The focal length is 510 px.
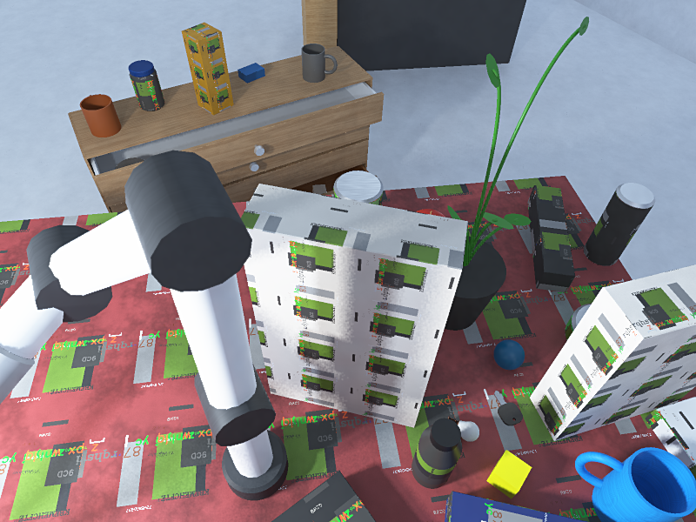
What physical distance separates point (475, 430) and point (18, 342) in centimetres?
47.9

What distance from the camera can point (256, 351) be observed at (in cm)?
69.5

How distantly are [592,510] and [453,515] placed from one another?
171 millimetres

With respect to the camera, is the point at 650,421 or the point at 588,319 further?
the point at 650,421

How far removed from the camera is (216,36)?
1.224 m

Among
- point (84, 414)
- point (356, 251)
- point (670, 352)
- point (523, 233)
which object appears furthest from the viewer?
point (523, 233)

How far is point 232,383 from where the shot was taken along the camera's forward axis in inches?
15.45

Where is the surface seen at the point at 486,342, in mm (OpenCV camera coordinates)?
(194, 114, 713)

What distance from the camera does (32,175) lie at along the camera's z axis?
6.376 ft

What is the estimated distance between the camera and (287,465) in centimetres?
58.3

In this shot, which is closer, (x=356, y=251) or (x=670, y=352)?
(x=356, y=251)

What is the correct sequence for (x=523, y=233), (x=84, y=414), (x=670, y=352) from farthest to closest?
(x=523, y=233), (x=84, y=414), (x=670, y=352)

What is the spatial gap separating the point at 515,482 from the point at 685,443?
0.217m

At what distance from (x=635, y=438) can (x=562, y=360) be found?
16.7 cm

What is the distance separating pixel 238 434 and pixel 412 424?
0.257m

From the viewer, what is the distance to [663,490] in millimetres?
550

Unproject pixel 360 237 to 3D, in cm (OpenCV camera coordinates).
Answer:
(1.0, -2.0, 41.6)

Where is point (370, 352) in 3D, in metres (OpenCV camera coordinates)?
(0.023, 0.094, 0.521)

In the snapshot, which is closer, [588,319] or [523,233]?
[588,319]

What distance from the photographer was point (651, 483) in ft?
1.852

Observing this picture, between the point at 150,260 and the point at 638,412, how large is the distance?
629 millimetres

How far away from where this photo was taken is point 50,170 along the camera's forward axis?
196.2 centimetres

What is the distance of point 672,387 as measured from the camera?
0.594 m
